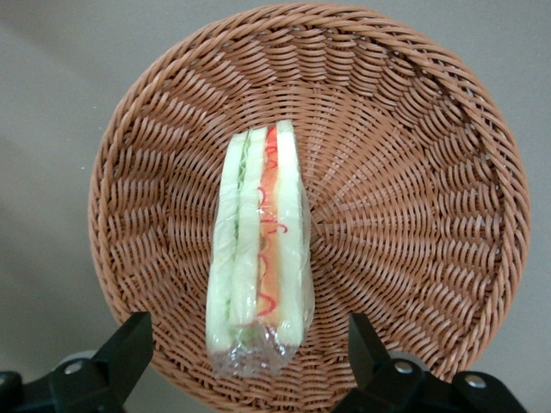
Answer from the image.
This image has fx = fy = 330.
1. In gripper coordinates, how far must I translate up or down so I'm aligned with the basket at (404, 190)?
The TCP, moving up or down in the gripper frame to center on the basket at (404, 190), needs to go 2.1 inches up.
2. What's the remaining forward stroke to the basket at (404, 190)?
For the fingertips to be even with the basket at (404, 190), the arm must advance 3.8 inches.
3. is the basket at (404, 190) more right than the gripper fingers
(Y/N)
Y.
